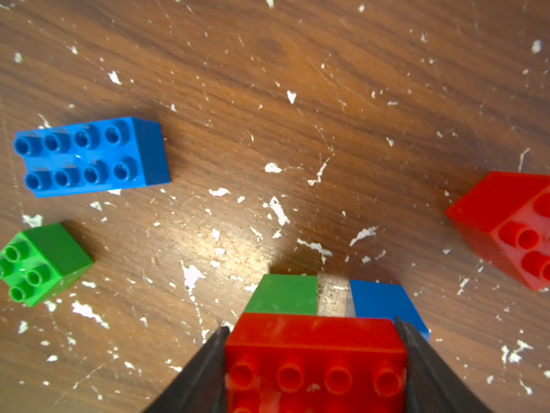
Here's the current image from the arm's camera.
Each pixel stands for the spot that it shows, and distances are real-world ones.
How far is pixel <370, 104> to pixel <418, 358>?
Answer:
around 10.5 centimeters
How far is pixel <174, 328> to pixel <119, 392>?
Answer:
around 6.9 centimeters
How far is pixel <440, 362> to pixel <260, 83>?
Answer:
around 13.4 centimeters
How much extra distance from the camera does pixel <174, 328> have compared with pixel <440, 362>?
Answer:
around 9.7 centimeters
